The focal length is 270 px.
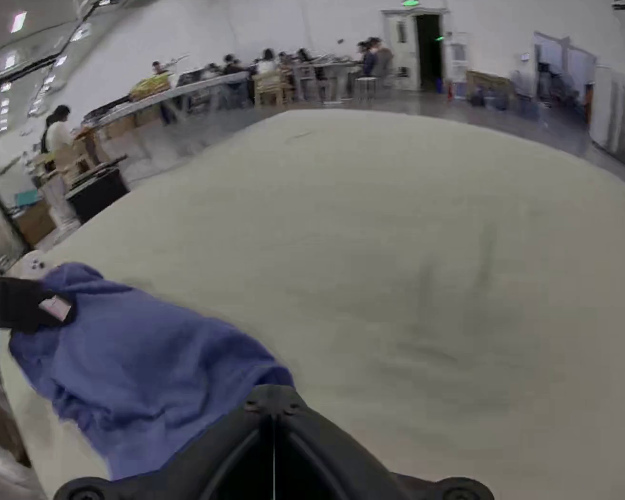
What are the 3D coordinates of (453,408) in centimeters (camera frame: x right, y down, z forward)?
(12.7, 13.0, 18.8)

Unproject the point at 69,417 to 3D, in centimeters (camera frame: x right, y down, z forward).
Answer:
(-26.2, 18.0, 17.3)

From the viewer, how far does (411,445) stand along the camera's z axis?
0.552ft

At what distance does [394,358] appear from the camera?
0.234 meters

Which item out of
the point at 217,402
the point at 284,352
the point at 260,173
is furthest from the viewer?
the point at 260,173

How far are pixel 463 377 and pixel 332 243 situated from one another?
0.774 feet

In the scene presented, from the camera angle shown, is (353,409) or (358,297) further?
(358,297)

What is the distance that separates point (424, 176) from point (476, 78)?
6536mm

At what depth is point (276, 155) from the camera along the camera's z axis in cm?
71.6

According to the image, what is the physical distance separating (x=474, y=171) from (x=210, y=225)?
58.4 cm

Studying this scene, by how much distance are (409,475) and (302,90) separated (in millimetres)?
5732

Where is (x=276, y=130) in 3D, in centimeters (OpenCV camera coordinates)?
(-12.9, -46.7, 98.6)

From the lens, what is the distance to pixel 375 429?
0.183 meters

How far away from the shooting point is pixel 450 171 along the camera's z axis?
552mm

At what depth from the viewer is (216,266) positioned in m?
0.361

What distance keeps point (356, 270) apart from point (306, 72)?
217.79 inches

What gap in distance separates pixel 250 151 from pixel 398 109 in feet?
12.951

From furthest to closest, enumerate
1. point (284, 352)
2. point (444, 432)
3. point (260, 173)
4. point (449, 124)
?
point (449, 124)
point (260, 173)
point (284, 352)
point (444, 432)

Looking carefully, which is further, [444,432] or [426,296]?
[426,296]

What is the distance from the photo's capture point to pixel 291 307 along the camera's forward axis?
0.957 feet

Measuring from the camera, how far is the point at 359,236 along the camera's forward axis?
384 millimetres

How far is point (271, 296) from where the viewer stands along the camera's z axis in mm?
308

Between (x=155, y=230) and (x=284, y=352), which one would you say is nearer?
(x=284, y=352)
